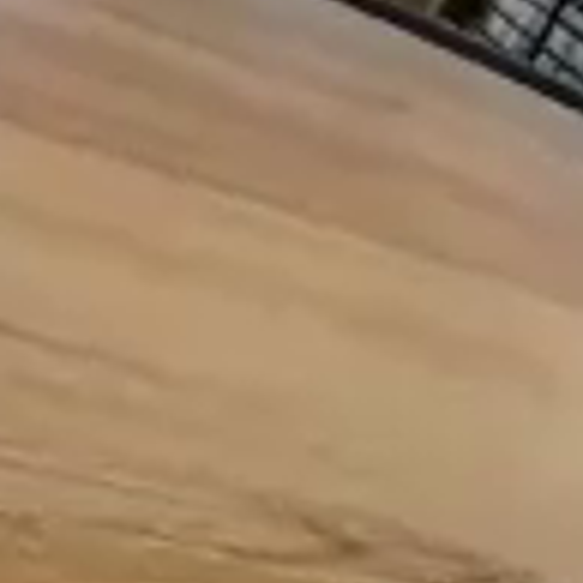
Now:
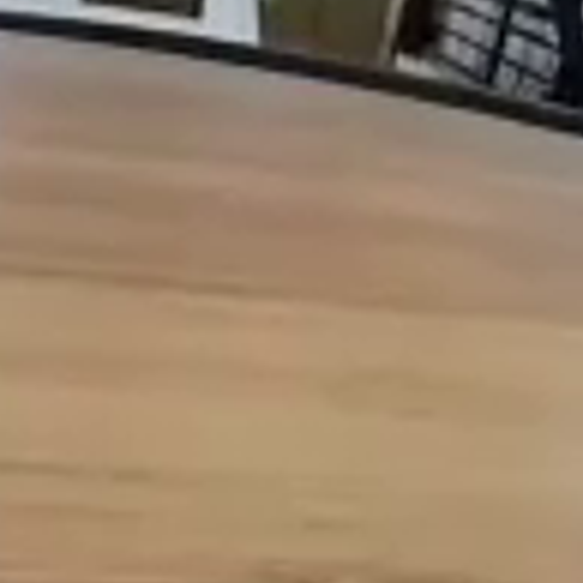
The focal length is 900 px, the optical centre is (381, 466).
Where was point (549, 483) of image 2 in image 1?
[566, 470]
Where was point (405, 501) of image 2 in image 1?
[420, 458]
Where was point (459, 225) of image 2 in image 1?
[498, 191]
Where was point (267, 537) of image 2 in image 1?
[273, 466]
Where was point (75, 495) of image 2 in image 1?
[71, 378]
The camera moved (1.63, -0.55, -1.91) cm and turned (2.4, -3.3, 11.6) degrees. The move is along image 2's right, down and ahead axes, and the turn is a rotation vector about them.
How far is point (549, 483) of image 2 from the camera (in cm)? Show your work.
Same point in image 1: (566, 470)
Lens distortion: small
Without the rotation = (566, 470) rotated by (-2.4, 3.3, -11.6) degrees = (621, 465)
Parallax in x = 621 − 549 = 72 px
Pixels from centre = 621 − 381 = 240 px
Depth = (focal length × move right − pixels from centre × move ahead) ÷ parallax = (900 × 1.63 − 240 × (-1.91)) ÷ 72 = (1467 − (-458.4)) ÷ 72 = 1925.4 ÷ 72 = 26.7 cm
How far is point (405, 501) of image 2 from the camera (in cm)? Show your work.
Same point in image 1: (420, 458)
Lens distortion: small
Without the rotation = (420, 458) rotated by (-2.4, 3.3, -11.6) degrees = (473, 483)
Parallax in x = 473 − 405 = 68 px
Pixels from centre = 473 − 381 = 92 px
Depth = (focal length × move right − pixels from centre × move ahead) ÷ parallax = (900 × 1.63 − 92 × (-1.91)) ÷ 68 = (1467 − (-175.72)) ÷ 68 = 1642.72 ÷ 68 = 24.2 cm
